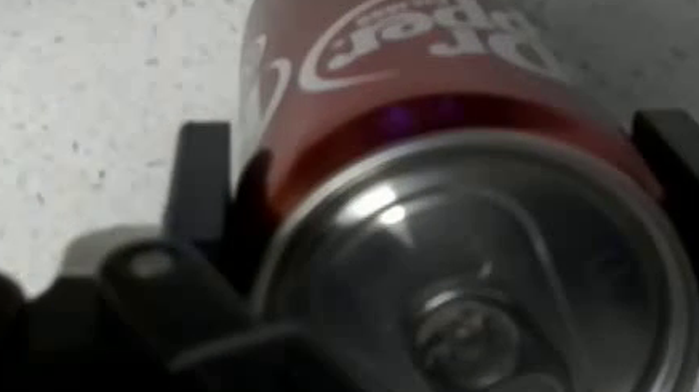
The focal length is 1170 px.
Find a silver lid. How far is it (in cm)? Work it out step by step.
Location: (482, 271)
Edges: (258, 283), (693, 283)
Size in the image = 693 − 258 = 435 px
Actual size ≈ 5.2 cm
Distance from the camera = focal length × actual size / size in the image = 1170 × 5.2 / 435 = 14.0 cm
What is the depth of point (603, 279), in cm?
13.9
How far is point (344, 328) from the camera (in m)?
0.140
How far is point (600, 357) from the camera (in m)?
0.141
